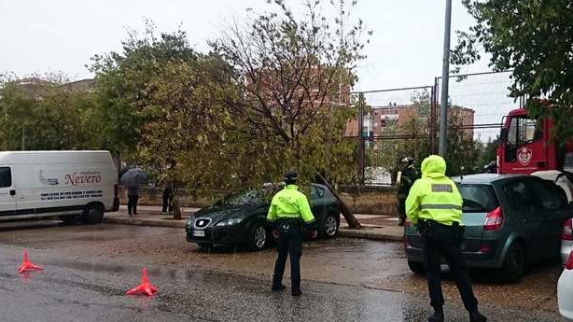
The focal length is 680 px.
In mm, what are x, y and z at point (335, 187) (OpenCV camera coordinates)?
(1194, 636, 16387)

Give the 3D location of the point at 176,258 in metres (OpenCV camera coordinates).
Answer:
(-2.20, 1.95, 13.63)

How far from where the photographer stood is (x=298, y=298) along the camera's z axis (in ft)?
29.8

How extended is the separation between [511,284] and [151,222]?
13.8 m

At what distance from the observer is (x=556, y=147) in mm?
14977

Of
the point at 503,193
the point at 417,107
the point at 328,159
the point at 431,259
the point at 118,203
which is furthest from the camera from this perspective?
the point at 118,203

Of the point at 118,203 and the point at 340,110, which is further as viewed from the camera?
the point at 118,203

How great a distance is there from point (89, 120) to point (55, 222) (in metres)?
3.64

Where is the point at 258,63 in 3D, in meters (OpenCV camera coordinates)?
(-0.60, -2.06, 14.53)

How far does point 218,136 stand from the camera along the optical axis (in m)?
14.2

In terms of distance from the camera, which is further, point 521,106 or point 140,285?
point 521,106

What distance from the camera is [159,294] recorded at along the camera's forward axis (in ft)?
31.4

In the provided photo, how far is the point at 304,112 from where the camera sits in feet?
48.3

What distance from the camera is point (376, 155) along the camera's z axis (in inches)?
815

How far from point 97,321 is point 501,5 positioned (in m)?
8.34

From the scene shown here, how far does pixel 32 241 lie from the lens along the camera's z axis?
1769 centimetres

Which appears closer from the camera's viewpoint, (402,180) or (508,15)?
(508,15)

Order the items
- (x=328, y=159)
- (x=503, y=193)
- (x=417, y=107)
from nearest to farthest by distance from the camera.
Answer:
(x=503, y=193)
(x=328, y=159)
(x=417, y=107)

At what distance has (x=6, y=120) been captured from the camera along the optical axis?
26.5 metres

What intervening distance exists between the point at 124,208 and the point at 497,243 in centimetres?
2068

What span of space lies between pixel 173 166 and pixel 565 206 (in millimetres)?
9364

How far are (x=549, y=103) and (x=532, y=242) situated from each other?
86.8 inches

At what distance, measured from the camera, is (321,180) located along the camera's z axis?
1611cm
